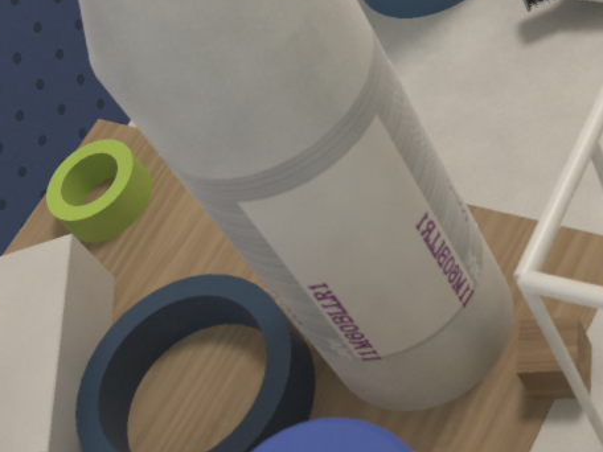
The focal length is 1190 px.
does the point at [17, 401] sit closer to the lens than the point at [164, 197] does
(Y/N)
Y
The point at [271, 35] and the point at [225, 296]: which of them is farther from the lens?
the point at [225, 296]
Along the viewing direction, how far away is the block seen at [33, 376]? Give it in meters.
about 0.489 meters
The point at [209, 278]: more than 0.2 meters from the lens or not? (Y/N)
Y
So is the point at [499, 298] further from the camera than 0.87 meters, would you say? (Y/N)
N
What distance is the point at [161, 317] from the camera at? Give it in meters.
about 0.506 meters
